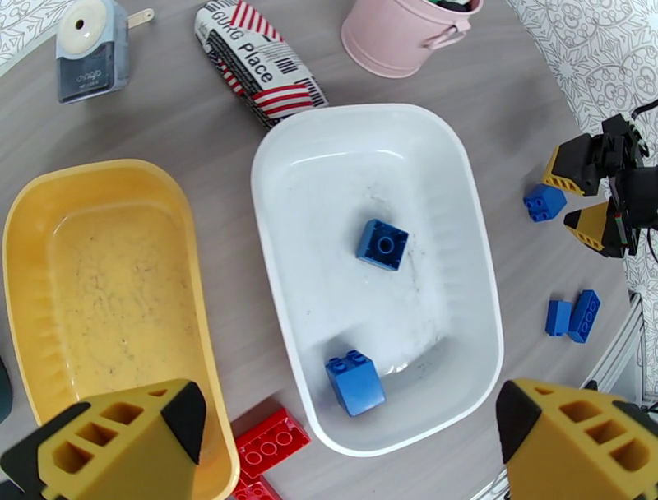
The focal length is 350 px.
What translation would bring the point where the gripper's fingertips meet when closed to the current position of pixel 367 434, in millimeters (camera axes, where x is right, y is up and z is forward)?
(18, -96, 139)

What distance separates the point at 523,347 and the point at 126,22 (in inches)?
20.35

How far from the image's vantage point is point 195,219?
9.92 inches

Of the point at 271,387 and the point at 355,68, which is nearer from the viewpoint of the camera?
the point at 271,387

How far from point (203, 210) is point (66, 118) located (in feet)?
0.564

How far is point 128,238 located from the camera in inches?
9.04

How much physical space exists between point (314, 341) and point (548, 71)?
0.505m

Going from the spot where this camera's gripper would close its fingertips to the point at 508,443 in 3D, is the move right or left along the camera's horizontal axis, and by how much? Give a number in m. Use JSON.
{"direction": "right", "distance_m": 0.048}

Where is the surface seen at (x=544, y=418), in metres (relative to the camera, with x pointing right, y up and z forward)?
(0.050, -0.043, 0.064)

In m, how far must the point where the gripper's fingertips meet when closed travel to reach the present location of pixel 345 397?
0.163

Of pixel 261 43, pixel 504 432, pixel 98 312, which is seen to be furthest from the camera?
pixel 261 43

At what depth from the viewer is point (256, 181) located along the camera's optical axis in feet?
0.664

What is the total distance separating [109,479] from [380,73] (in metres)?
0.350

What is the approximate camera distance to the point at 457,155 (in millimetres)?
251

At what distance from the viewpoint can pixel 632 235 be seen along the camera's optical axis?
0.227 metres

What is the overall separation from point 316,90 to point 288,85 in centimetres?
2.7

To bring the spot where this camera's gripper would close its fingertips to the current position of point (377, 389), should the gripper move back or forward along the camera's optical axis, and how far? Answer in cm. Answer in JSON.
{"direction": "forward", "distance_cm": 15.6}

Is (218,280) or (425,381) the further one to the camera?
(425,381)

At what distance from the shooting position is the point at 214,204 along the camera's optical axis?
25.7 centimetres

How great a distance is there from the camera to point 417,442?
0.290 meters

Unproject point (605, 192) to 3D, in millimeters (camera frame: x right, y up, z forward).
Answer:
(439, 82, 434)

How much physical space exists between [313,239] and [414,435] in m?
0.171

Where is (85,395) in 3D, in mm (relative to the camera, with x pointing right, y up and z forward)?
(-214, -129, 202)

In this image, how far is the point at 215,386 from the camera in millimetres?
185

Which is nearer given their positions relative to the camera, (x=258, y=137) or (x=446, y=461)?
(x=258, y=137)

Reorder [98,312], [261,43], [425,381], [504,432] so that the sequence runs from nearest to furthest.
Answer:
1. [504,432]
2. [98,312]
3. [261,43]
4. [425,381]

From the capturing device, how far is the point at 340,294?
0.909 feet
